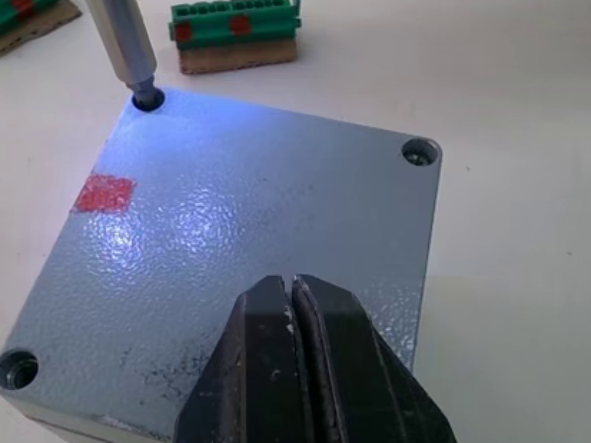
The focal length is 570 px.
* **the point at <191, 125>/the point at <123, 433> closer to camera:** The point at <123, 433>
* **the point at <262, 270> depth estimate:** 110 millimeters
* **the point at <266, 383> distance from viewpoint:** 66 millimeters
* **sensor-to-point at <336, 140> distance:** 130 millimeters
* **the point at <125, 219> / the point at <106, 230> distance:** 5 millimeters
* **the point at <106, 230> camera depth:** 112 millimeters
